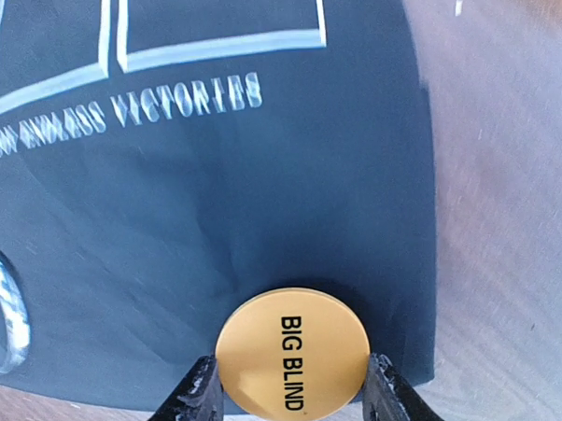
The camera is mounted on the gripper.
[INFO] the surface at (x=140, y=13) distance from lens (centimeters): 9.3
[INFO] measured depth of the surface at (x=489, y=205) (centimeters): 11.3
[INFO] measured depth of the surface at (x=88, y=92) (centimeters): 9.5
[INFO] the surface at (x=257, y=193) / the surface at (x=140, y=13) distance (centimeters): 8.0
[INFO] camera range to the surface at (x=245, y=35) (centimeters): 9.6
